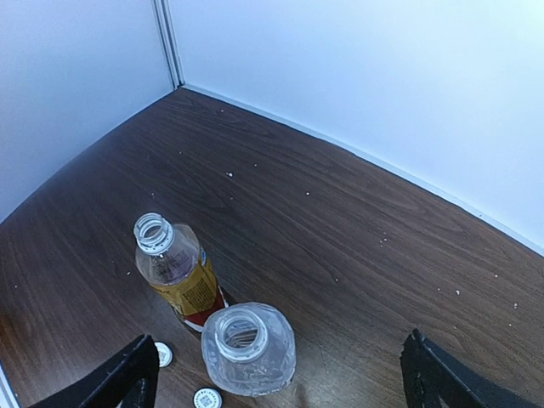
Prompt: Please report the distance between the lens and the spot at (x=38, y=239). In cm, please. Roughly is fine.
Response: 41 centimeters

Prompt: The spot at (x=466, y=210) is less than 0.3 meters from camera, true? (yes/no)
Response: no

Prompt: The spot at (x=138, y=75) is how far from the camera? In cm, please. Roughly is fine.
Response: 65 centimeters

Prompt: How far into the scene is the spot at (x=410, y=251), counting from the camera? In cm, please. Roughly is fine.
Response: 39 centimeters

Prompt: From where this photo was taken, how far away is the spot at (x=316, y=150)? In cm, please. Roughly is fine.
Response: 53 centimeters

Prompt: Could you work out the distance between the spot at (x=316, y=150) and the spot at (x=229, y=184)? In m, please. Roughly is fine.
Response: 0.17 meters

